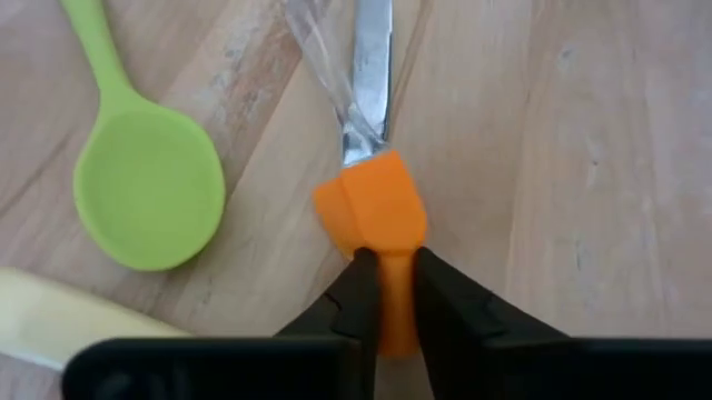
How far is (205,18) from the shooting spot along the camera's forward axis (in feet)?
0.398

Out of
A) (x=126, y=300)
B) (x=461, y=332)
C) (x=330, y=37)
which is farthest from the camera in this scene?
(x=330, y=37)

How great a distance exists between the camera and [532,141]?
0.362 ft

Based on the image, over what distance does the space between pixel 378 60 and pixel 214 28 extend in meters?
0.057

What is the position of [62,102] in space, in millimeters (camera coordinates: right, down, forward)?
(-88, -30, 106)

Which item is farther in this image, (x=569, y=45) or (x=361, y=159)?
(x=569, y=45)

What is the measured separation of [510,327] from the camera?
0.061m

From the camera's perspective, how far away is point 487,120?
112 millimetres

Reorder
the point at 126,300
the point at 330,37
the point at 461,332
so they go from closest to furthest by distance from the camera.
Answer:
the point at 461,332
the point at 126,300
the point at 330,37

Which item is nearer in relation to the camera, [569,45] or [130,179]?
[130,179]

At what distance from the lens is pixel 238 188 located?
9.9 centimetres

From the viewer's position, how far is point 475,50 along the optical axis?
0.123m

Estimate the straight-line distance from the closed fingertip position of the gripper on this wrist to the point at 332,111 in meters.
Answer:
0.050

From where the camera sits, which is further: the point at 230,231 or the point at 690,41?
the point at 690,41

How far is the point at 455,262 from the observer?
95 millimetres

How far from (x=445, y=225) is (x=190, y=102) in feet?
0.275

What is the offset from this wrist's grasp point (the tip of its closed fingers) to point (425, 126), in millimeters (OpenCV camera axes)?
(10, -42, 1)

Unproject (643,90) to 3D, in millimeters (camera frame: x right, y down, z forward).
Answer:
(97, -38, 121)

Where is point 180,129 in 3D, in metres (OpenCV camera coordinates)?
(-0.048, -0.020, 0.098)

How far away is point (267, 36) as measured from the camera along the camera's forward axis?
0.120m

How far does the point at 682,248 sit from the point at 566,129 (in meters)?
0.046

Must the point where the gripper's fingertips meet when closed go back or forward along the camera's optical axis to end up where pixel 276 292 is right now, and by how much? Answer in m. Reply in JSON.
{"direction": "back", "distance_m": 0.020}

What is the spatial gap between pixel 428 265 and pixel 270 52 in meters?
0.084

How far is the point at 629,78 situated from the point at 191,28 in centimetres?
15.0

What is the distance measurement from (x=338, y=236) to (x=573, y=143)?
7.9 cm

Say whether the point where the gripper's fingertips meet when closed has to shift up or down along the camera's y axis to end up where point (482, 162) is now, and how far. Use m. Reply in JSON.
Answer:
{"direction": "up", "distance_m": 0.030}

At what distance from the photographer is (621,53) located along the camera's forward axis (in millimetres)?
127
